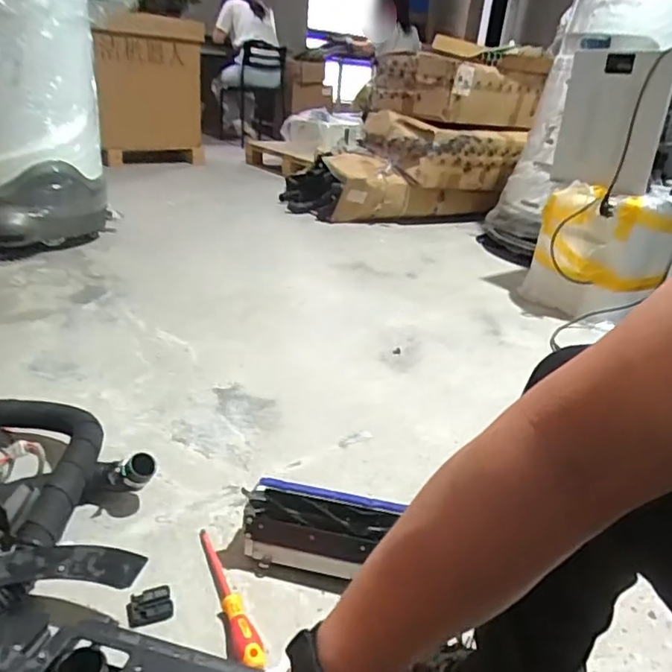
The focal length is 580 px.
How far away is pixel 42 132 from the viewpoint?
1890 millimetres

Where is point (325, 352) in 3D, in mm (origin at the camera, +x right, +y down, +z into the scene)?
(-28, 43, 1495)

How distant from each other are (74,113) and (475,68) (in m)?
1.665

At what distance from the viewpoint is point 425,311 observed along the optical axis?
6.162 ft

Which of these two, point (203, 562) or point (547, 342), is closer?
point (203, 562)

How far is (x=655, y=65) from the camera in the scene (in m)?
1.639

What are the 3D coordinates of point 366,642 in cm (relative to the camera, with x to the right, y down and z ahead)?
(1.7, 17.4, 32.9)

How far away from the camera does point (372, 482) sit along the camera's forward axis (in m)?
1.056

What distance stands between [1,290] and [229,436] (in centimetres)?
94.6

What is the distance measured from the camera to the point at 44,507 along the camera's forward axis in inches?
32.68

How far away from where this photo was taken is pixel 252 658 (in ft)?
2.295

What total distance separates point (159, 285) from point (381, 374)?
835mm

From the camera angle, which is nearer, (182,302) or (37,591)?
(37,591)

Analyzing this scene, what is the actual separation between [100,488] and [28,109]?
1409 mm

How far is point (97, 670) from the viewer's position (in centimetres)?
61.2

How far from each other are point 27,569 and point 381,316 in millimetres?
1232

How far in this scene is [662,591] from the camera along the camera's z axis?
0.411 m

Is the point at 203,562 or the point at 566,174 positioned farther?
the point at 566,174

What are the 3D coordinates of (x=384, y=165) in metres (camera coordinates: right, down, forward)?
(0.229, -0.801, 2.713)

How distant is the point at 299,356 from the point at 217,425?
1.139ft

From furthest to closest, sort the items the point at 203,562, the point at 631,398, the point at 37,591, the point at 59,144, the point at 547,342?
the point at 59,144
the point at 547,342
the point at 203,562
the point at 37,591
the point at 631,398

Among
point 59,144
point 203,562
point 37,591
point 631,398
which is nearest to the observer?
point 631,398

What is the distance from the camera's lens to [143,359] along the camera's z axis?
141.4 cm
